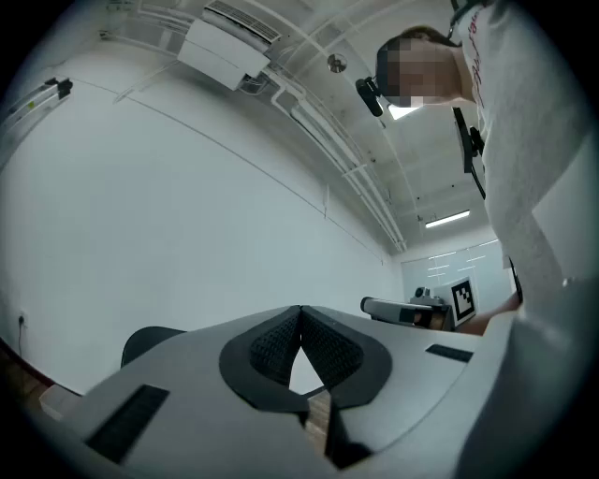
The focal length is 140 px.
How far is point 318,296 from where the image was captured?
1.41 metres

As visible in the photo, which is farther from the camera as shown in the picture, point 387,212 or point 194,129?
point 387,212

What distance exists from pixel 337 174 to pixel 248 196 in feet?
7.02

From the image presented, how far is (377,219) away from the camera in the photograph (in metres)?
2.77

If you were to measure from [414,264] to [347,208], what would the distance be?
3334 millimetres

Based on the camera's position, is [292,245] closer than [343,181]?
Yes

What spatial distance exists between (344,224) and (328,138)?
129.8 cm

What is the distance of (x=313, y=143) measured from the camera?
2218 millimetres

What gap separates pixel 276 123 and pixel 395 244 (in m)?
4.21

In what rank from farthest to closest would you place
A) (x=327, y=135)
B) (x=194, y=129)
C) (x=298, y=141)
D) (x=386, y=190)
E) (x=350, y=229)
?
(x=386, y=190) > (x=350, y=229) > (x=298, y=141) > (x=327, y=135) > (x=194, y=129)

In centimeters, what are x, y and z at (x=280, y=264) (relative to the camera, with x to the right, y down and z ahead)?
(-16.7, 22.4, 118.1)

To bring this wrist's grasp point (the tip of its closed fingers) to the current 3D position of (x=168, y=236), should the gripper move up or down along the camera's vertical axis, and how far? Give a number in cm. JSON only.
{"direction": "up", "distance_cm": 6.4}

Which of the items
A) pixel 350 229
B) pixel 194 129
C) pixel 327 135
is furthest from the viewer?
pixel 350 229

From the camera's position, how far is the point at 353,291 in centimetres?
194.2

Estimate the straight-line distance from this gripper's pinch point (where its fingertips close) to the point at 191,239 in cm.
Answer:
93.6

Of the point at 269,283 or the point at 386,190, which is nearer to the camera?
the point at 269,283

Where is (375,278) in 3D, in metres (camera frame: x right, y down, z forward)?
(1.615, 0.861, 2.740)

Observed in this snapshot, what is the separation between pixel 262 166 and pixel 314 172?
0.97 meters

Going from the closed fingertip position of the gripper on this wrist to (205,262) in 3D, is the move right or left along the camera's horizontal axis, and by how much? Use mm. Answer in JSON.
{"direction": "left", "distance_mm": 599}

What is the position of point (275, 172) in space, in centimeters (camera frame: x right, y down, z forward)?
(-26.0, -70.2, 142.0)

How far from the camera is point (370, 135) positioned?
2.15 meters

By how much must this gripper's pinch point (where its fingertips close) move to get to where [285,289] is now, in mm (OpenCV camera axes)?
(-127, 384, 1042)

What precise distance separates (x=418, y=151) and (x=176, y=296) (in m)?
4.12

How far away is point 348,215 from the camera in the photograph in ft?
8.05

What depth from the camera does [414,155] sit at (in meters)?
2.26

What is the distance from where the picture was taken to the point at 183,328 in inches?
23.03

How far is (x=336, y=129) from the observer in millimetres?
1432
